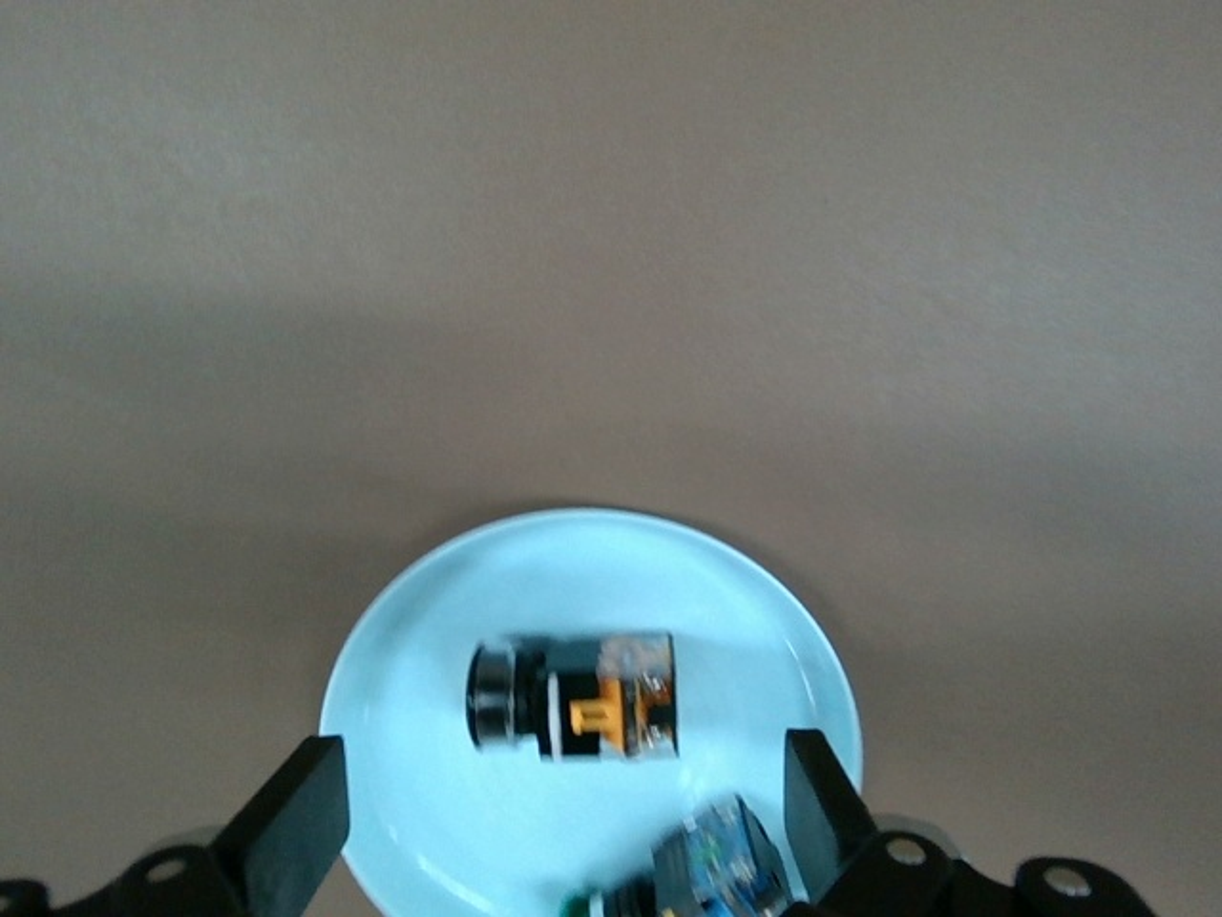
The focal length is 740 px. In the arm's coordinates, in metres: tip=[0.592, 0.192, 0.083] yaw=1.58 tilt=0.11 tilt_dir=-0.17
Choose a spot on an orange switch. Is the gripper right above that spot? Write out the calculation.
Orange switch: pixel (575, 698)
Going straight down, the gripper lands at: (592, 596)
Offset right in the image ≈ -0.004 m
Offset up in the image ≈ -0.022 m
Image right, in the arm's axes = (cos(yaw), sin(yaw)) = (cos(1.58), sin(1.58)) = (-0.009, 1.000)
Image up, in the arm's axes = (-sin(yaw), cos(yaw)) = (-1.000, -0.009)
Move = offset right × image right + offset up × image up = -0.004 × (-0.009, 1.000) + (-0.022) × (-1.000, -0.009) = (0.022, -0.004) m
Target = tip + move = (0.592, 0.192) + (0.022, -0.004) = (0.614, 0.188) m
Distance to move = √(0.022² + (-0.004)²) = 0.022 m
Lined up (within 0.02 m)? 0.022 ≥ 0.02, so no
